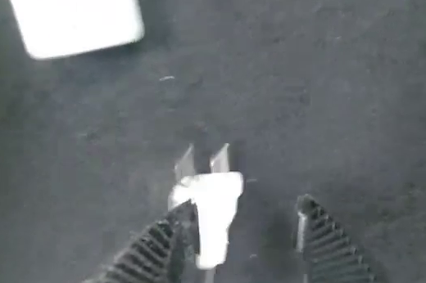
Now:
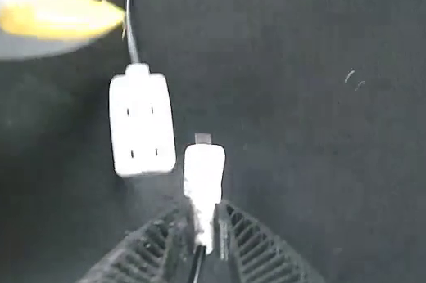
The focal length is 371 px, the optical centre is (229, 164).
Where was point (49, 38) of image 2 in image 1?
out of view
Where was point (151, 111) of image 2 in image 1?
out of view
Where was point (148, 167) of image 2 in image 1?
[88, 42]
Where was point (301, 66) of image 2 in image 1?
out of view
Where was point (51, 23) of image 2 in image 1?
out of view
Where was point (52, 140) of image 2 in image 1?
out of view
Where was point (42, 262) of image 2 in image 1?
out of view
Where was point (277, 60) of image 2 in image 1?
out of view
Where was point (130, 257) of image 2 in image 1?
on the gripper
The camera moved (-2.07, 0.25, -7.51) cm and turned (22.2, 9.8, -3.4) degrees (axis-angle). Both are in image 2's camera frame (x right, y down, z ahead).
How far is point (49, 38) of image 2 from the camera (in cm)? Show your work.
Same point in image 1: out of view, so can't triangulate
Depth ≈ 12.9 cm
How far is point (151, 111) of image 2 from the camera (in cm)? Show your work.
Same point in image 1: out of view, so can't triangulate
Depth ≈ 18.8 cm
